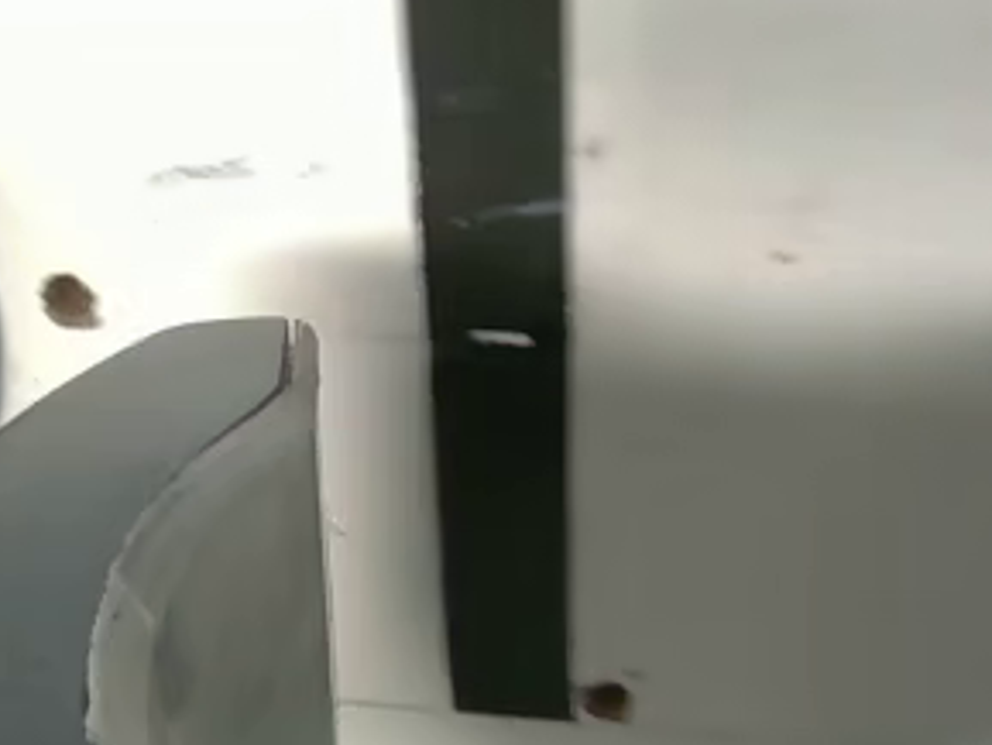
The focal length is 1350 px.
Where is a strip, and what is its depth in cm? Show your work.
Position in the image: (489, 183)
Endpoints: (415, 188), (563, 182)
Size in pixels = sqrt((563 - 415)^2 + (188 - 182)^2) = 148 px
Physical size ≈ 1.9 cm
Distance from the camera = focal length * physical size / size in pixels = 1350 * 1.9 / 148 = 17.3 cm
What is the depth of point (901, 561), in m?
0.19
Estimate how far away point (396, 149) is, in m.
0.17
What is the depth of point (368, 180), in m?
0.18
